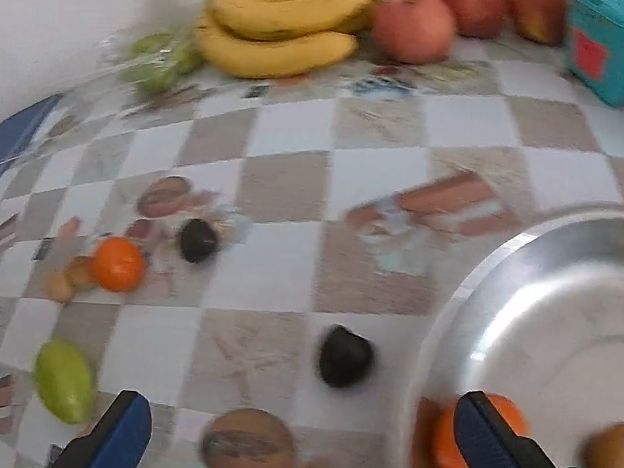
- how wide would u say the dark fruit at (346, 356) is
Reply in plain English.
- I'd say 1.0 inches.
- how far is it the green fruit at (62, 371) to the dark fruit at (346, 356)
Reply in plain English.
- Roughly 6.5 inches in a straight line.
